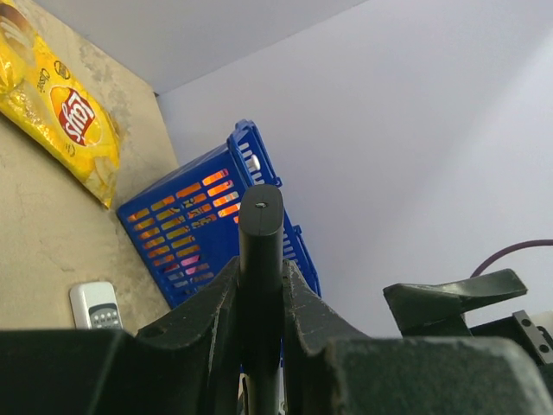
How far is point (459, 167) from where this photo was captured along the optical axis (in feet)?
2.43

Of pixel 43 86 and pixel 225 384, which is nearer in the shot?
pixel 225 384

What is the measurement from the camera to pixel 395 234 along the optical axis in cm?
76.1

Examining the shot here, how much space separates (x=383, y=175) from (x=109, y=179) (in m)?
0.56

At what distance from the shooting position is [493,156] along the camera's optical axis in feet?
2.40

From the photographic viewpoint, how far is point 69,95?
1.442ft

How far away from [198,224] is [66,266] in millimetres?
166

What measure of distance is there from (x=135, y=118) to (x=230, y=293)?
643 millimetres

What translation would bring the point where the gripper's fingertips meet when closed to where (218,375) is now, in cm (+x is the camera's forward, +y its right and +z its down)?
(-6.5, -0.8, 1.7)

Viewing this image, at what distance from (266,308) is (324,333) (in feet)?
0.12

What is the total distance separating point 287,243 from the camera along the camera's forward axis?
29.47 inches

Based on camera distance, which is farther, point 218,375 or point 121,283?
point 121,283

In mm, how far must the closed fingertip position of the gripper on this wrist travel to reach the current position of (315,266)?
654

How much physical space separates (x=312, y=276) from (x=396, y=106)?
430 millimetres

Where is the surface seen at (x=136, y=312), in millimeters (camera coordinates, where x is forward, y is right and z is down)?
(448, -194, 137)

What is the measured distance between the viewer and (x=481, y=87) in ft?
2.42

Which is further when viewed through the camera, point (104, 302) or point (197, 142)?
point (197, 142)

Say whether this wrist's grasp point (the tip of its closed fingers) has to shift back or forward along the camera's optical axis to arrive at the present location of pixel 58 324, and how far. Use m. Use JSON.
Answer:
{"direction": "forward", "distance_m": 0.179}

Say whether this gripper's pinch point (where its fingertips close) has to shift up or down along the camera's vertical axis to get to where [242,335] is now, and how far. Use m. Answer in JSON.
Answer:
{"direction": "down", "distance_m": 0.019}

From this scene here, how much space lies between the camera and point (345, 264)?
777 mm

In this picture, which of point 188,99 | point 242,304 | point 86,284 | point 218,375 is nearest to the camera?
point 218,375

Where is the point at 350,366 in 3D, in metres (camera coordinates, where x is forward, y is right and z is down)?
(0.036, 0.007, 0.017)

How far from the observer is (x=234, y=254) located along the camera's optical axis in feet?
1.58

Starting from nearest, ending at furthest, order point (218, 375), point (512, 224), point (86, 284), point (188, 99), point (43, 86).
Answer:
point (218, 375) < point (86, 284) < point (43, 86) < point (512, 224) < point (188, 99)

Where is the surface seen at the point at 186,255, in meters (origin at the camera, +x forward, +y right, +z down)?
(0.492, -0.140, 0.066)

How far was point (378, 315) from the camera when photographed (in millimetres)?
763

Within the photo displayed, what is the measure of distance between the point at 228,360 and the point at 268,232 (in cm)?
4.0
